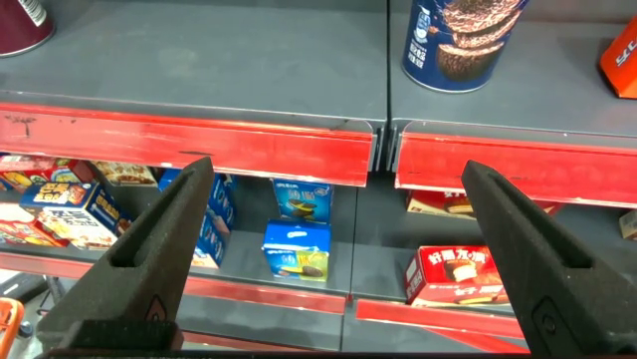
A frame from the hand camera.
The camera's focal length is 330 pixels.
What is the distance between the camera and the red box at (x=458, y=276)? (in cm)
approx. 44.9cm
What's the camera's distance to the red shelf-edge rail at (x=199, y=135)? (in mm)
approx. 240mm
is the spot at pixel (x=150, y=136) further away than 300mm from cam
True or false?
false
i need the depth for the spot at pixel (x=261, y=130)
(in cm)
approx. 23.2cm
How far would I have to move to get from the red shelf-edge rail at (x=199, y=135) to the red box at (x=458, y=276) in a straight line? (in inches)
approx. 15.3in
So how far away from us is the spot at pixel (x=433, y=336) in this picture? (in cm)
approx. 57.3cm
